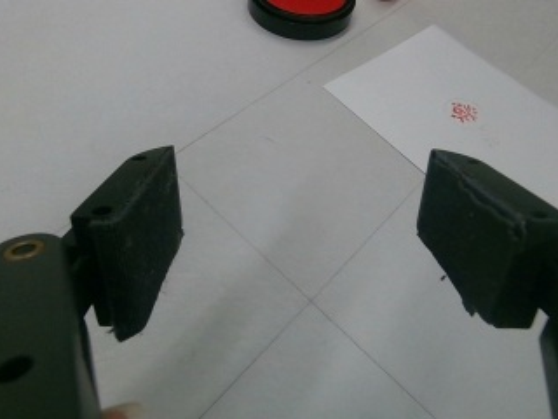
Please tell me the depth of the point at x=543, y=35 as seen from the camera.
263 millimetres
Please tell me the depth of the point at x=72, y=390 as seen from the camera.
49 millimetres
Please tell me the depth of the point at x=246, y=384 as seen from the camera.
131 millimetres
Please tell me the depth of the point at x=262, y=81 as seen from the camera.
210 millimetres
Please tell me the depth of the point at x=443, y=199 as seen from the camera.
98 millimetres
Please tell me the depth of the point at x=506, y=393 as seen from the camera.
139 millimetres
